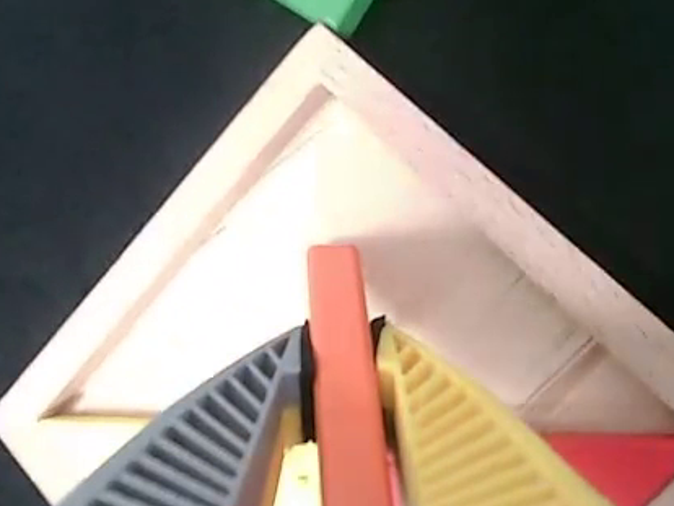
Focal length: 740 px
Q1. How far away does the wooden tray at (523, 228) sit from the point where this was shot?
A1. 0.145 meters

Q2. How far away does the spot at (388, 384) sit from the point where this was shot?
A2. 0.120 meters

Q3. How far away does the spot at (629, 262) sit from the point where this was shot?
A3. 0.140 meters

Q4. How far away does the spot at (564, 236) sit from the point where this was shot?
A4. 0.144 meters

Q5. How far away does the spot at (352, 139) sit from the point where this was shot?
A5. 0.157 meters

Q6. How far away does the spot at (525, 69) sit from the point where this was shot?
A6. 0.148 meters

